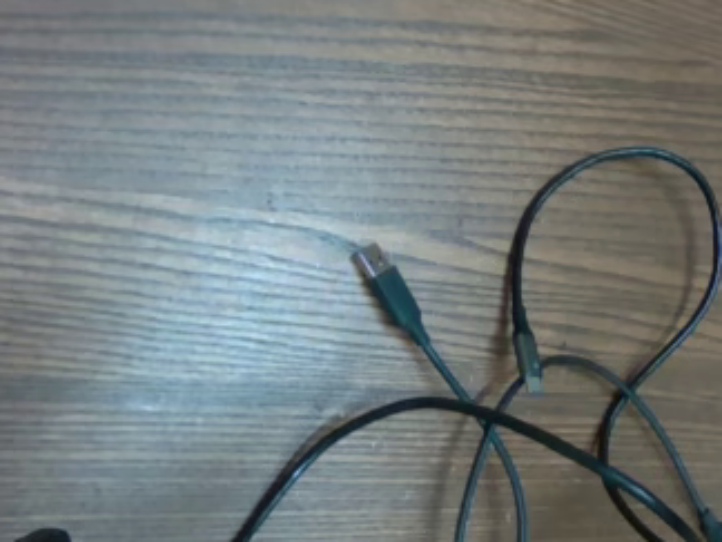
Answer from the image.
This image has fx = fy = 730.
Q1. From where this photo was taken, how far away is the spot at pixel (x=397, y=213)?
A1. 33.5 centimetres

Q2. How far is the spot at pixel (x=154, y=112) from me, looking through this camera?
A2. 30.6 centimetres

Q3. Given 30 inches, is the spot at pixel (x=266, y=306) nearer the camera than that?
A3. Yes

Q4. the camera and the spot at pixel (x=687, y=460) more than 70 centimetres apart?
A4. No

